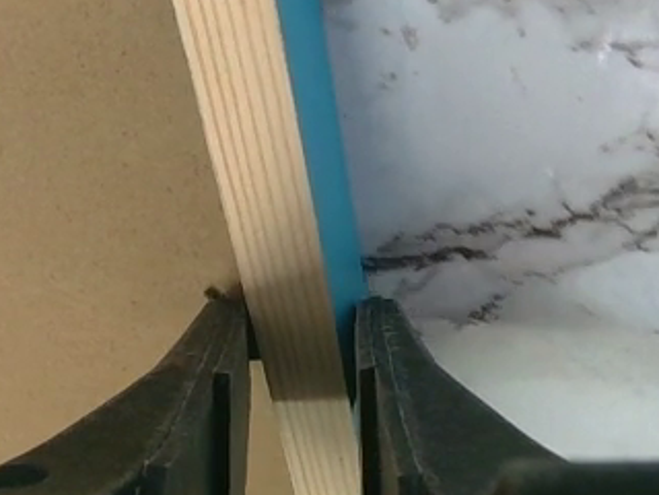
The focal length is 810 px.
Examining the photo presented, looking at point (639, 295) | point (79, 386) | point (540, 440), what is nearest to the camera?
point (639, 295)

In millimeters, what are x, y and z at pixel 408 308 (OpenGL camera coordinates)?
(15, -11, -154)

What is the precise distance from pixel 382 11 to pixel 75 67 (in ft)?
0.18

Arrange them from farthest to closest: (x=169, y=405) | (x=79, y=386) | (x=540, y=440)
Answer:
(x=79, y=386) → (x=540, y=440) → (x=169, y=405)

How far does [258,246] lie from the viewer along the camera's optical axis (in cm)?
13.4

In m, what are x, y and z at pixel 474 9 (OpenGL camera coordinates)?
(0.022, 0.036, -0.122)

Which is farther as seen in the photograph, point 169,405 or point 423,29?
point 423,29

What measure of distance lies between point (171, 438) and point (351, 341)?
0.06 m

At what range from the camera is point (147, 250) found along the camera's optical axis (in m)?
0.16

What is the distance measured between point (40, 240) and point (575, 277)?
105 mm

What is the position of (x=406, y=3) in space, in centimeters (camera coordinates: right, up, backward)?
(1.2, 3.8, -12.4)

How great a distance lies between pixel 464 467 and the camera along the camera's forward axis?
0.247 ft

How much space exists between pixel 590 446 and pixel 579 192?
5.7 centimetres

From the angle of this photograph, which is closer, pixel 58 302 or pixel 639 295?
pixel 639 295

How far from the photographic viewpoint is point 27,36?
140 mm

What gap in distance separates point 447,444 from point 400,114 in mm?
67

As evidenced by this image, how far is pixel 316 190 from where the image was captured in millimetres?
129

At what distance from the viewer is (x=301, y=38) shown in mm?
122

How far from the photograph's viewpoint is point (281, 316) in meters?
0.14

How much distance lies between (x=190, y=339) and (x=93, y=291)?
0.185 feet

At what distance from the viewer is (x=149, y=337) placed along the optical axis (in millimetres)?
172

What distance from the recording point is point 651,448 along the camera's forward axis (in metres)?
0.16

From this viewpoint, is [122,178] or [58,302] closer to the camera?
[122,178]
